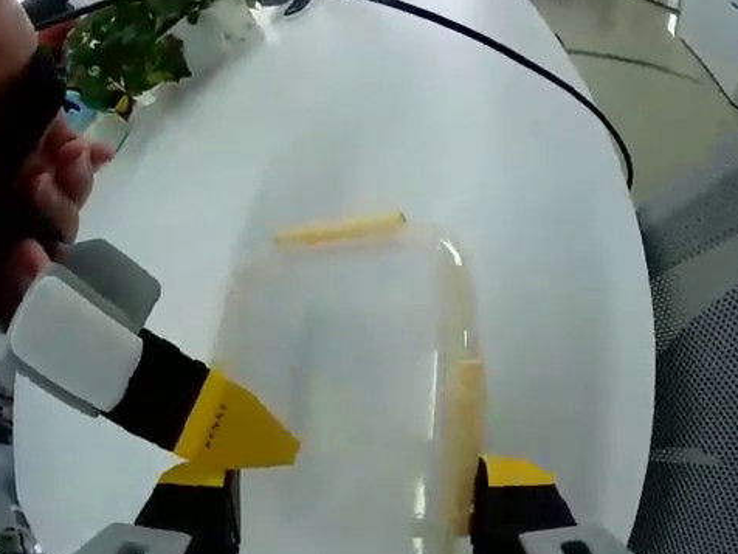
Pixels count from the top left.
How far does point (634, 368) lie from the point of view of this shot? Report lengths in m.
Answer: 0.136m.
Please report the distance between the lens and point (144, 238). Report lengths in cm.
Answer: 33.3cm.
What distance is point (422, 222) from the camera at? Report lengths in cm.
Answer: 21.3cm.
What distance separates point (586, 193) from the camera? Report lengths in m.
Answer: 0.182m.
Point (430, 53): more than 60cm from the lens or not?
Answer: No.
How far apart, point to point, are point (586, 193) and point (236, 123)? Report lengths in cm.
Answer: 37.0cm.
